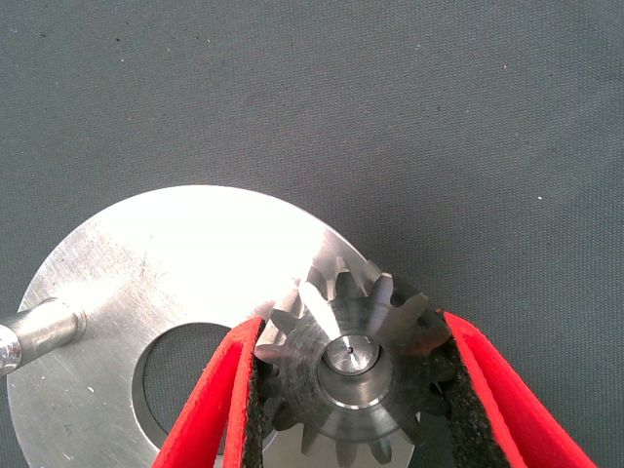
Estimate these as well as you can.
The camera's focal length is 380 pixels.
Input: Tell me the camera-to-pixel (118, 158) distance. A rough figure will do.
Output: Approx. 12 cm.
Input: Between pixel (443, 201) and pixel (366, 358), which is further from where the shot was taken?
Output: Pixel (443, 201).
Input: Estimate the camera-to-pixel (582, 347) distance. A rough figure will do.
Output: Approx. 12 cm.
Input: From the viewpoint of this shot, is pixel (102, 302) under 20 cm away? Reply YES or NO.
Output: YES.
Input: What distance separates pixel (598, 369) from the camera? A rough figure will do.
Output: Approx. 12 cm.
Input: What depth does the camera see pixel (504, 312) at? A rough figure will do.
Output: Approx. 12 cm.
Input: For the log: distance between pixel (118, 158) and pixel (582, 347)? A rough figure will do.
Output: Approx. 16 cm.
